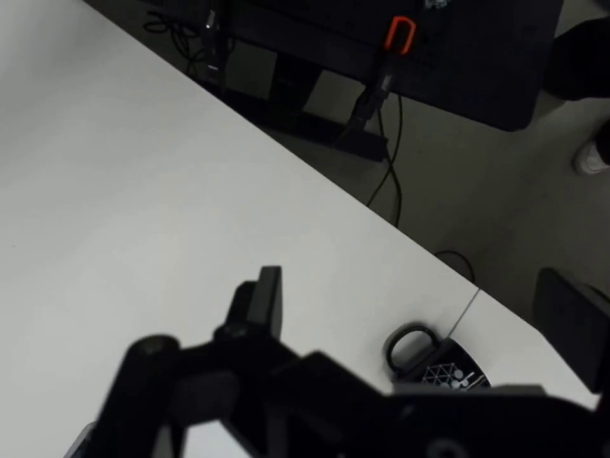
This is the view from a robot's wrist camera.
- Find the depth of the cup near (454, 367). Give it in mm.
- Roughly 567 millimetres
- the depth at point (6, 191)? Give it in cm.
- Roughly 59.3 centimetres
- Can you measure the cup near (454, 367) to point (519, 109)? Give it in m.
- Roughly 0.324 metres
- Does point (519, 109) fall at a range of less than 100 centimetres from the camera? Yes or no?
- Yes
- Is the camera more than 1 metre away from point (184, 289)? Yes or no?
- No
